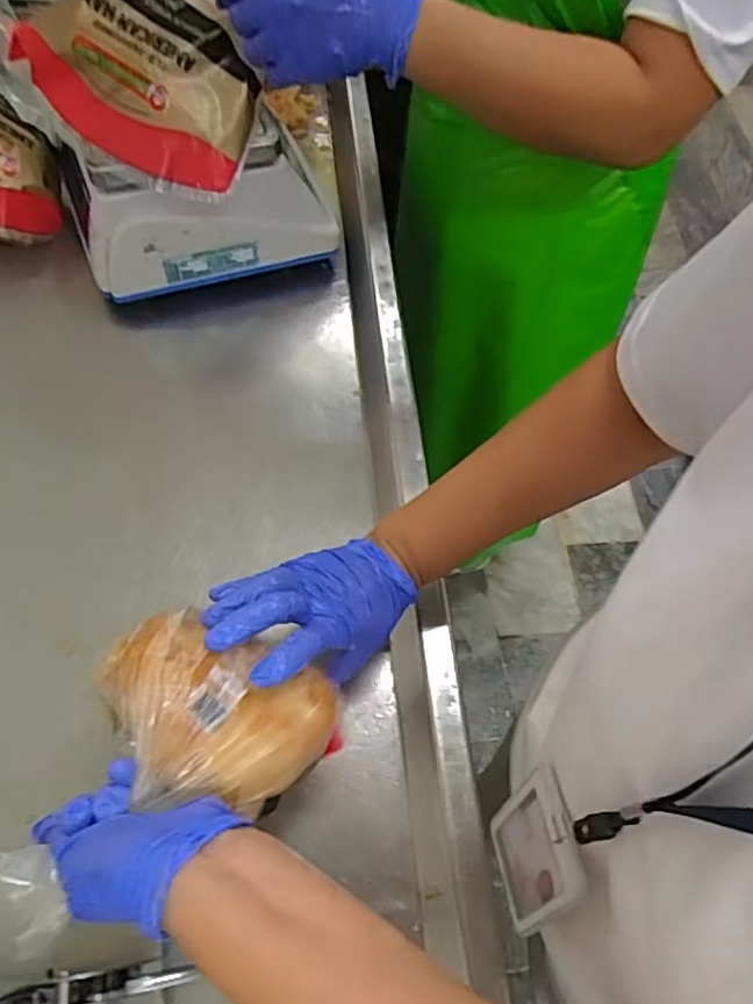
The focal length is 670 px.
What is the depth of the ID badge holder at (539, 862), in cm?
36.6
